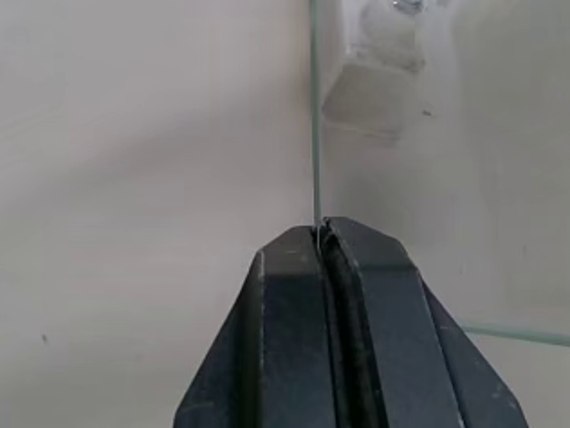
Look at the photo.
How far away does pixel (428, 374) sit from the point where this was shot (centimetres)? 6.5
Could you estimate how far pixel (137, 280) is from the camera (centimetres)? 14.0
How far away from the viewer does pixel (118, 347) sit (centimetres)? 13.1
Is pixel (403, 38) nearer the camera than pixel (233, 351), or is it the reverse? pixel (233, 351)
Guess how far pixel (76, 168) is from the lens. Answer in centimetres. 14.9
what is distance of pixel (147, 172) to the camera
Answer in centimetres. 15.4
Distance of pixel (147, 172) relative to pixel (403, 38) (centimetres)? 6.2
